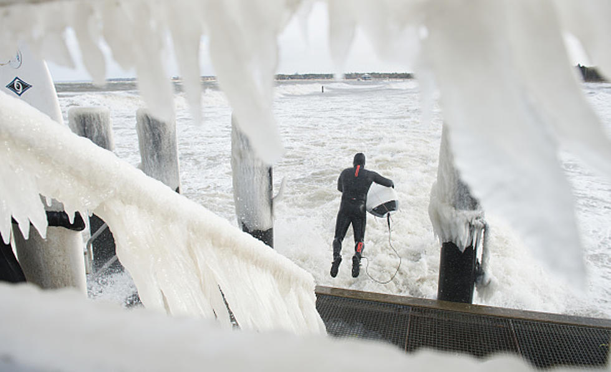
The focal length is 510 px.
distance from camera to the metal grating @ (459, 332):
15 ft.
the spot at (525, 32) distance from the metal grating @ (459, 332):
12 ft.
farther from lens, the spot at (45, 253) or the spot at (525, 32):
The spot at (45, 253).
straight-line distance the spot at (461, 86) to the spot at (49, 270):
9 ft.
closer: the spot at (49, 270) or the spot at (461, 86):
The spot at (461, 86).
